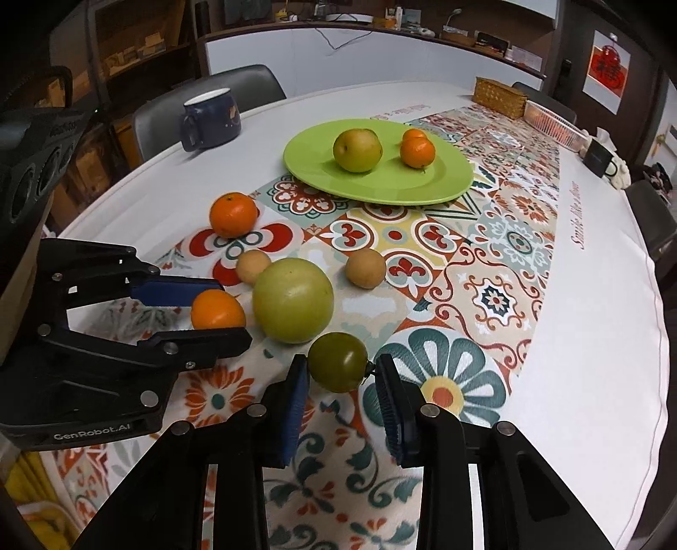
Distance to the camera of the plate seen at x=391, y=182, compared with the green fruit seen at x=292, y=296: farther.
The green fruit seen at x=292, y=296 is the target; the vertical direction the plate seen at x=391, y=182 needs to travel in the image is down.
